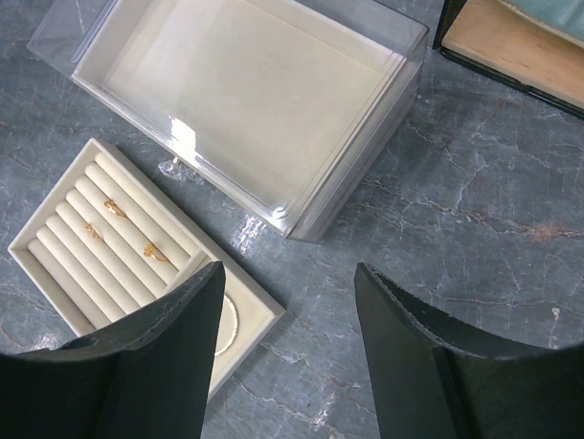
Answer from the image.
Q: How far is it from the point at <365, 114> over to the point at <475, 147>, in mm? Number only.
A: 119
Q: ok so the point at <405, 20> and the point at <474, 96>, which one is further away from the camera in this shot
A: point at <474, 96>
Q: Measure the straight-line distance from the point at <302, 302> to the point at <474, 96>. [mm] Number only.
A: 208
Q: Estimate how far from the lens the point at <279, 65> is. [mm] Number only.
A: 278
Q: Could you figure out which of the point at <365, 114> and the point at <266, 150> is farther away?
A: point at <266, 150>
Q: Depth of the point at <475, 147> from the viewer, in mm? Number only.
A: 280
Q: What is the distance between the camera and the point at <302, 302>, in mm? Number only.
A: 300
